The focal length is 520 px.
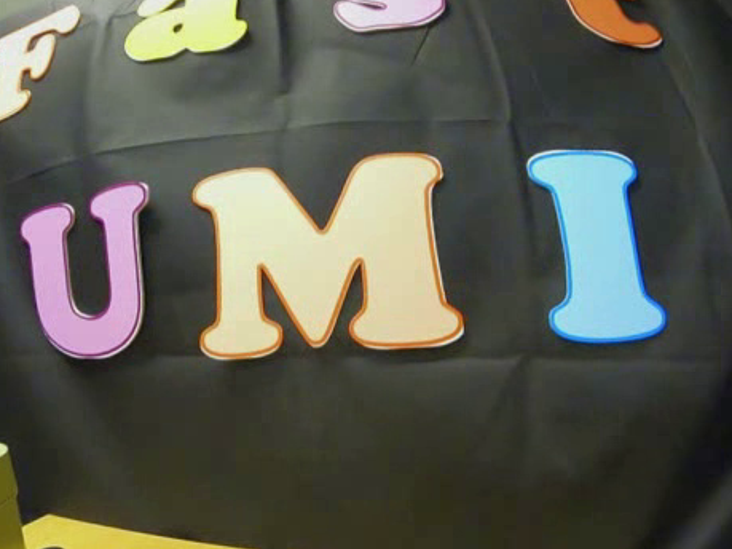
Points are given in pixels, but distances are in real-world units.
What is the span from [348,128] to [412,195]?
5.92 inches

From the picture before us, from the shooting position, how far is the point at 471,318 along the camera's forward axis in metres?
0.649

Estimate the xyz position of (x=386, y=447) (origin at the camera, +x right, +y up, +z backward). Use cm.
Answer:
(3.3, -25.4, -63.5)

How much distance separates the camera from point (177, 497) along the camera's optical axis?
2.184ft

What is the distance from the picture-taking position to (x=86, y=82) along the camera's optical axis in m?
0.796

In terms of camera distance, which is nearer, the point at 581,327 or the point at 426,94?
the point at 581,327

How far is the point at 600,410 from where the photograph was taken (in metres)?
0.596

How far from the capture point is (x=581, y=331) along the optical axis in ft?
2.034

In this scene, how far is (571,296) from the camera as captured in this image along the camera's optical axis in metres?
0.630

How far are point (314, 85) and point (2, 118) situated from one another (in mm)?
657

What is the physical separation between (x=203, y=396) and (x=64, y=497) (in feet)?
1.201

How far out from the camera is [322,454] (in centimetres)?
64.6

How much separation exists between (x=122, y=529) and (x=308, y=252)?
0.598 meters

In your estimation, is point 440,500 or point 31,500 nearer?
point 440,500

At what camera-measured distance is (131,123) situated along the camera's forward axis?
775 millimetres

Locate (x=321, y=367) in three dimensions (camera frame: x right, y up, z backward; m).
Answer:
(-0.059, -0.141, -0.667)

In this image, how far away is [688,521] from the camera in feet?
1.794

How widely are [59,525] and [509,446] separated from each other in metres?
0.726

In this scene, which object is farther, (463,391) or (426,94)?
(426,94)

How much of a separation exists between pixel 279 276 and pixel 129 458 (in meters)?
0.406

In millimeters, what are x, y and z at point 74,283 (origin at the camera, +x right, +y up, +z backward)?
(-459, 5, -721)
